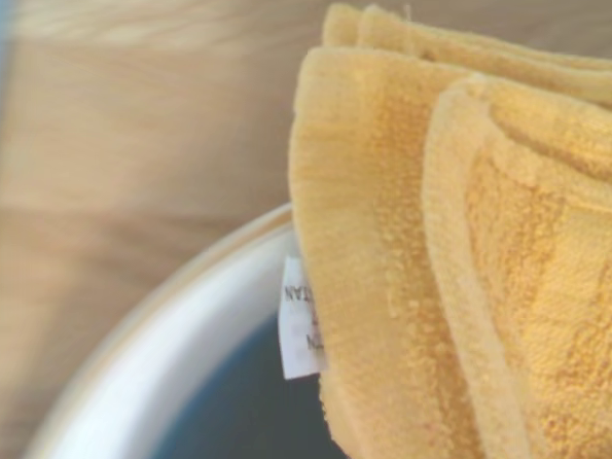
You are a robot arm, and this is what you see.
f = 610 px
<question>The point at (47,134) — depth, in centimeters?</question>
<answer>Depth: 18.7 cm.</answer>
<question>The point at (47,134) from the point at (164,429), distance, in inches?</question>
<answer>3.7 in</answer>
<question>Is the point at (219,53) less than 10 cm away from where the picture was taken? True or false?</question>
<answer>False</answer>
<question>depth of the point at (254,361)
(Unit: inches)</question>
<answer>Depth: 6.6 in.</answer>
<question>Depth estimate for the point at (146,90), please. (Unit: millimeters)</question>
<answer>Somewhere near 191 mm.</answer>
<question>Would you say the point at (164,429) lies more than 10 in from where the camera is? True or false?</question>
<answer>False</answer>
